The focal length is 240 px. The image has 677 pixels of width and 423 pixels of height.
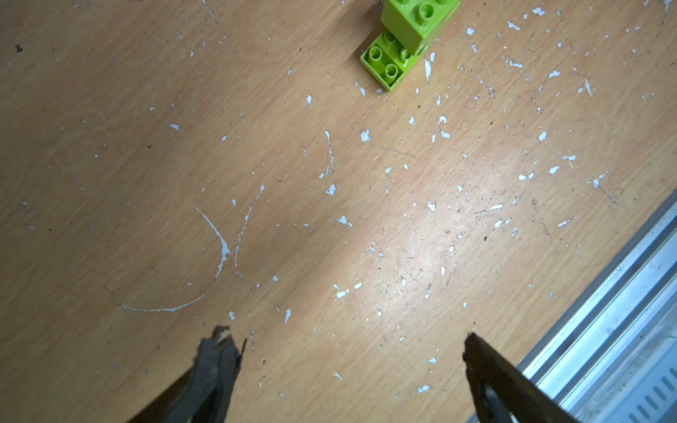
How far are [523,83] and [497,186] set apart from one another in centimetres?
8.4

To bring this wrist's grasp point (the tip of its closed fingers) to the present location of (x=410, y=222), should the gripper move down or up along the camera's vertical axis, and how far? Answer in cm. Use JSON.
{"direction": "up", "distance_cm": 4.4}

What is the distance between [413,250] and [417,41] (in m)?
0.142

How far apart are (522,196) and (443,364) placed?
0.511ft

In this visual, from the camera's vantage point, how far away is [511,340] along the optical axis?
0.215 meters

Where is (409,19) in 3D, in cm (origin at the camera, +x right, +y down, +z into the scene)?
(3.6, -10.6, 13.8)

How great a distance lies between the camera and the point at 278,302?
0.658 feet

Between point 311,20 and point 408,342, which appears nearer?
point 311,20

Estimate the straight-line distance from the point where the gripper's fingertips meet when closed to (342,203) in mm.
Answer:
119

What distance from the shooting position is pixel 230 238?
19.5 centimetres

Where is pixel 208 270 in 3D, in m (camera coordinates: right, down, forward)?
(-0.114, 0.043, 0.195)

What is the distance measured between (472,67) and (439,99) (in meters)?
0.037

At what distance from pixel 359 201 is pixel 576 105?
0.204m

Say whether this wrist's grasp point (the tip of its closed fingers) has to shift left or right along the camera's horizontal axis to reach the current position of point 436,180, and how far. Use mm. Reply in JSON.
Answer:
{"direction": "right", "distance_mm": 76}

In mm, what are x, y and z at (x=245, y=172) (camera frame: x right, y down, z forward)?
(-82, -32, 192)

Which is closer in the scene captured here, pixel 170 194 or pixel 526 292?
pixel 170 194

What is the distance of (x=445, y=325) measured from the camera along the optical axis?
210 mm

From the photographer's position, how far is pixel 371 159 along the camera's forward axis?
0.648 ft

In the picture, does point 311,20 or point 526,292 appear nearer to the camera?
point 311,20

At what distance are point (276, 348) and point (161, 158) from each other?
173 millimetres

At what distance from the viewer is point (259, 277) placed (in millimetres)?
198

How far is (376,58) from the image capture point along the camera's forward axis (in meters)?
0.178

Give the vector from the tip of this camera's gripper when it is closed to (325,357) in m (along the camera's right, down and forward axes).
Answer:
(-0.019, 0.066, 0.111)

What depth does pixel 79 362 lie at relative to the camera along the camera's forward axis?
194 millimetres

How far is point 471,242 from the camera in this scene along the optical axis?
0.679ft
